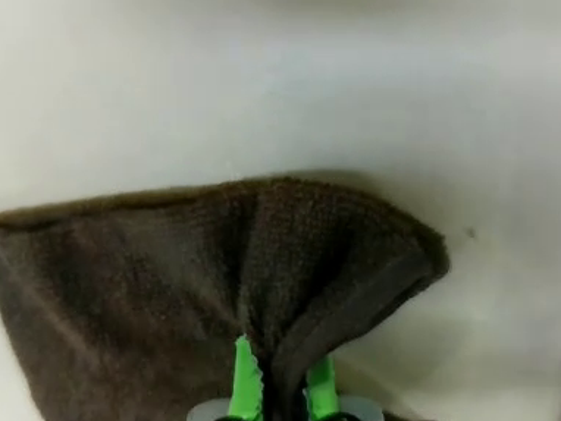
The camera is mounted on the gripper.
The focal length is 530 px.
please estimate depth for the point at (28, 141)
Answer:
15.2 cm
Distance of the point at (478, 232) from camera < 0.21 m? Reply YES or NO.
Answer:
YES
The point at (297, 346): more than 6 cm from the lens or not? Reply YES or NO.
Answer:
YES
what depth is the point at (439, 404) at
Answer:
16.2 cm
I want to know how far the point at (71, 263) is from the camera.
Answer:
15.6 cm
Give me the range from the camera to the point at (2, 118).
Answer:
15.0 cm
